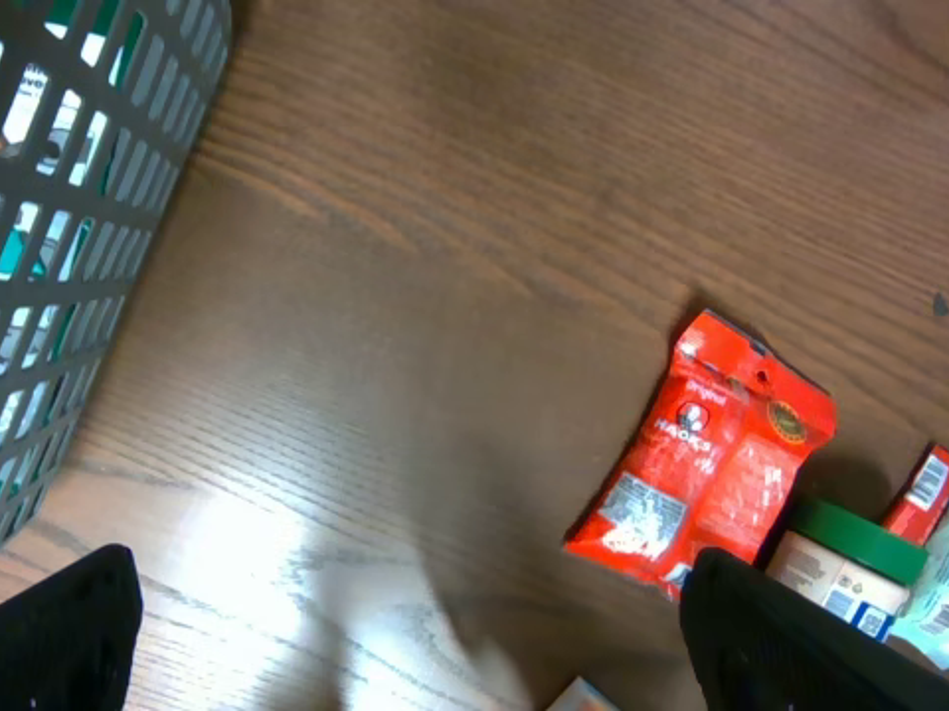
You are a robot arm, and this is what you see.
Query: How far must the arm move sideways so the gripper is aligned with the red snack packet near [742, 417]?
[A] 196 mm to the left
[B] 196 mm to the right
Result: [B] 196 mm to the right
Query: Determine if the end effector, advanced 600 mm along its pointing direction, would still be short of the red snack packet near [742, 417].
[A] No
[B] Yes
Result: [A] No
